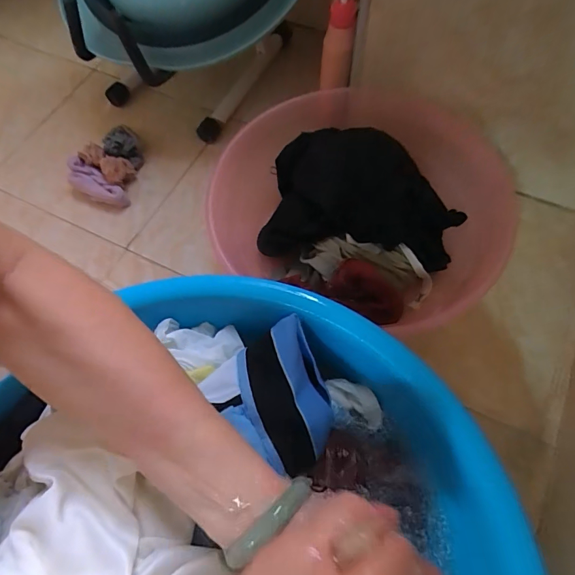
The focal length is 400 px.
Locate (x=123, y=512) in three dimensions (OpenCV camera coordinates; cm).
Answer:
(-11.6, 15.9, 28.3)

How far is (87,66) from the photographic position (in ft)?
2.517

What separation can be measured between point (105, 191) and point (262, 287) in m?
0.380

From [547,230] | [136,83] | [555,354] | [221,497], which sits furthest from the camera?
[136,83]

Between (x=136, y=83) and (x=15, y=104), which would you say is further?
(x=15, y=104)

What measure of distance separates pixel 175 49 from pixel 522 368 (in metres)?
0.613

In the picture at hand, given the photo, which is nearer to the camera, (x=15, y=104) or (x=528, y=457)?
(x=528, y=457)

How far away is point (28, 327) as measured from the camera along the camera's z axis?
23.3 cm

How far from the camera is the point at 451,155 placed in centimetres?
54.9

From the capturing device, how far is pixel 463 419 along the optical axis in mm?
326

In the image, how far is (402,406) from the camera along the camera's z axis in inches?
14.33

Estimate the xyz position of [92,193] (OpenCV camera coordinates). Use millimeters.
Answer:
(-300, -145, 617)

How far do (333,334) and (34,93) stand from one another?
0.823 metres

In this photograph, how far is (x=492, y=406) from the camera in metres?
0.494

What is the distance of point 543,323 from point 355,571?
0.460 meters

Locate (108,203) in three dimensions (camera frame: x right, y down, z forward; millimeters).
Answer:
(-280, -131, 627)

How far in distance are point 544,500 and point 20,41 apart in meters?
1.181

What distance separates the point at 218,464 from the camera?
242 mm

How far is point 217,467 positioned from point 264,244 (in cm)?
35.0

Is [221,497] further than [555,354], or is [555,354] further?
[555,354]

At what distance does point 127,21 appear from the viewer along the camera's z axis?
540mm

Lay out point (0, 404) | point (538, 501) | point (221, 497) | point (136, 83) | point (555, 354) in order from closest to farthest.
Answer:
point (221, 497) < point (0, 404) < point (538, 501) < point (555, 354) < point (136, 83)

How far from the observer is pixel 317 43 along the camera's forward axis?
86.8cm
